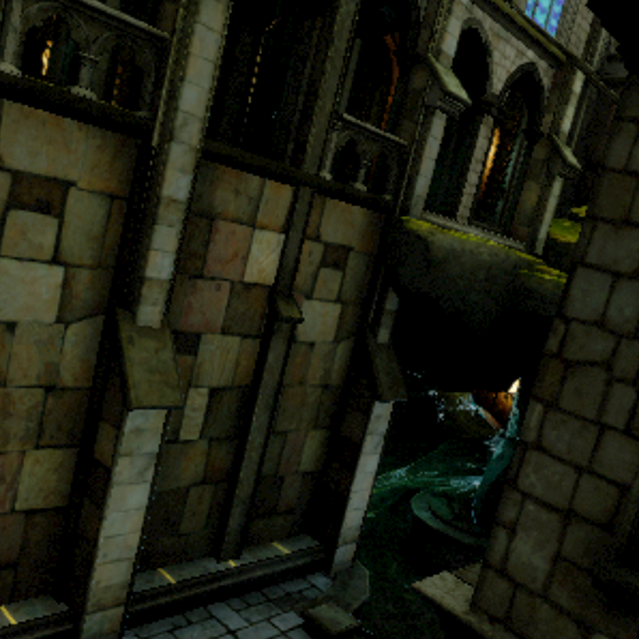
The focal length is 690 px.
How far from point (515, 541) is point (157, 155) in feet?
28.9

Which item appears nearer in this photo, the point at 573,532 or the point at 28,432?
the point at 573,532

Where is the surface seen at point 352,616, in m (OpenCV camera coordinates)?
(0.75, 6.09, 13.81)

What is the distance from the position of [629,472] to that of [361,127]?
11.5 m

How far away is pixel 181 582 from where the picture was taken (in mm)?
13660

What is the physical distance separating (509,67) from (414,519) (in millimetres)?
13613

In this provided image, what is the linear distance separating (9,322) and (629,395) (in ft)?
30.9

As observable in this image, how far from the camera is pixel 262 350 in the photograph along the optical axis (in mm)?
14154

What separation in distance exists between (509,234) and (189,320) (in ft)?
36.1

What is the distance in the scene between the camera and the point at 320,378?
51.5 ft

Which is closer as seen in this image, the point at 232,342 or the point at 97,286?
the point at 97,286

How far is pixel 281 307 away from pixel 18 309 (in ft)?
15.6

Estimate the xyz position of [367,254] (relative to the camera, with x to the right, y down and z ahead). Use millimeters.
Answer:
(1191, -1449, 15646)

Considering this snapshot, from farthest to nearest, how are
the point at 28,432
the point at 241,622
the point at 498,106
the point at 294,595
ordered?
1. the point at 498,106
2. the point at 294,595
3. the point at 241,622
4. the point at 28,432

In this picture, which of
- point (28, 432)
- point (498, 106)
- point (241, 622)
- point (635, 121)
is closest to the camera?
point (635, 121)

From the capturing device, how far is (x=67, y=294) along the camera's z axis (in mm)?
11378

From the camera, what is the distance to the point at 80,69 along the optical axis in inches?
418

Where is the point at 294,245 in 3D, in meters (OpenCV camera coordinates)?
(-0.40, -1.46, 14.12)

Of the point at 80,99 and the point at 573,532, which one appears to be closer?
the point at 573,532

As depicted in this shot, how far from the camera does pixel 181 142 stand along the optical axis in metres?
11.4

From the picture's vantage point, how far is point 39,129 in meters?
10.5

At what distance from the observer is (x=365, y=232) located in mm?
15413

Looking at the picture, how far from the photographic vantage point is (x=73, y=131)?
35.4ft
